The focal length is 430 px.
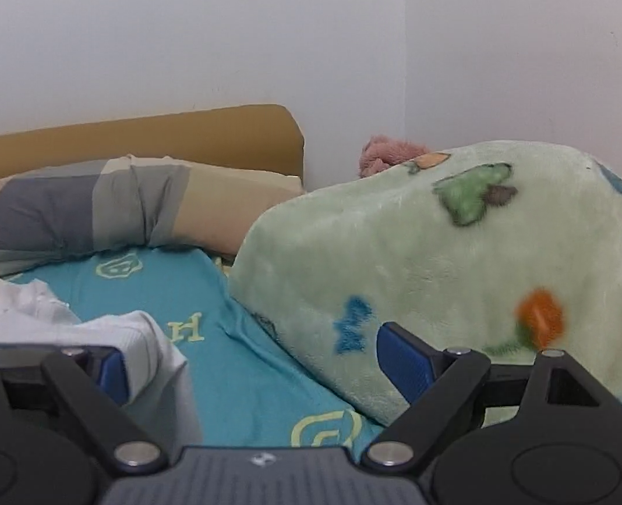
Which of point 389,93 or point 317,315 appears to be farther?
point 389,93

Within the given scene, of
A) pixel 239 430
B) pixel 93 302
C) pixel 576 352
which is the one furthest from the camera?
pixel 93 302

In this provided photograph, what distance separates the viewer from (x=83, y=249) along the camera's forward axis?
1.883 feet

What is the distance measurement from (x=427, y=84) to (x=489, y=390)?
1.155 metres

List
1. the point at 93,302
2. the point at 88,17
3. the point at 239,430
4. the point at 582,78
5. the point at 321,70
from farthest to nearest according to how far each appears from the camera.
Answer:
the point at 321,70, the point at 88,17, the point at 582,78, the point at 93,302, the point at 239,430

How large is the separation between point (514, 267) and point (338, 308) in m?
0.148

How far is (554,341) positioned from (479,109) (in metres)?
0.819

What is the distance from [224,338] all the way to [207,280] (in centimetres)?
13.6

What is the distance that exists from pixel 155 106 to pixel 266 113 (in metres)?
0.271

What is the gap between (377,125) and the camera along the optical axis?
118.1 centimetres

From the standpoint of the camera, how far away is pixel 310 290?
0.382 metres

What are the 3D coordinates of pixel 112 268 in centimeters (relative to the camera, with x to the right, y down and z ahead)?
(-27.9, 2.5, 56.8)

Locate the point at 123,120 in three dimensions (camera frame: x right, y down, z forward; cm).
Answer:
(-42.3, -29.9, 88.9)

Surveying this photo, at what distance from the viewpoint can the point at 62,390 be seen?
0.070 m

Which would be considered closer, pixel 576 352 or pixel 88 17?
pixel 576 352

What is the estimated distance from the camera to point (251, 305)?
0.438 m

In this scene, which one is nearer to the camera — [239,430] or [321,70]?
[239,430]

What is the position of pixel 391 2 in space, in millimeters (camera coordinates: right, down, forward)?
(245, -705, 1079)

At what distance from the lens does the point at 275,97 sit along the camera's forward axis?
105.7 centimetres

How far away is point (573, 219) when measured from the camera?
0.291 m

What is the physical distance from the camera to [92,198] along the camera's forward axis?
58.8 centimetres

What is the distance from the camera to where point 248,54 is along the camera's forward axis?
0.998 m

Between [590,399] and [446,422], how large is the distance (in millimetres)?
33
